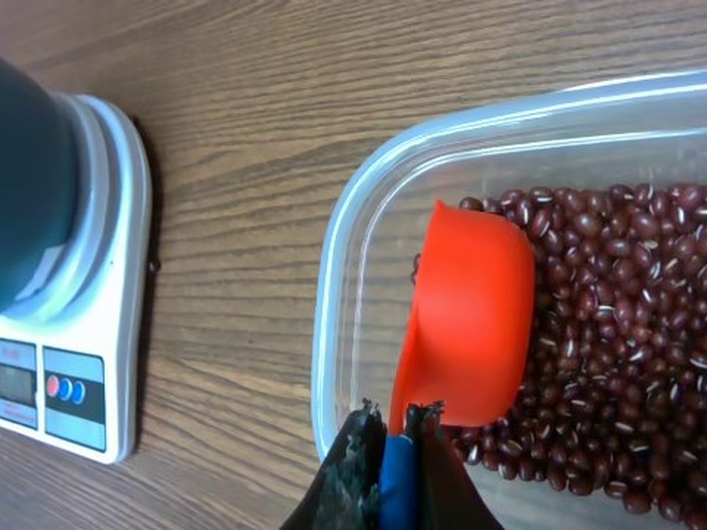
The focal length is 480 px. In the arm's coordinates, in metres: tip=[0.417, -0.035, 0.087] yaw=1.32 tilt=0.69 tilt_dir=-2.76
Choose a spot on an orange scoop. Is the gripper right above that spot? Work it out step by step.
Orange scoop: at (472, 308)
Where the gripper would land: (458, 412)
Gap right in the image ≈ 0.008 m
Gap up in the image ≈ 0.027 m
Image right, in the arm's axes = (cos(yaw), sin(yaw)) = (cos(1.32), sin(1.32)) = (0.248, 0.969)
Image up, in the arm's axes = (-sin(yaw), cos(yaw)) = (-0.969, 0.248)
Move = gap right × image right + gap up × image up = 0.008 × (0.248, 0.969) + 0.027 × (-0.969, 0.248) = (-0.024, 0.014) m
New position = tip + move = (0.417, -0.035) + (-0.024, 0.014) = (0.393, -0.021) m
Distance to move = √((-0.024)² + 0.014²) = 0.028 m
Lined up (within 0.02 m)? 0.028 ≥ 0.02, so no
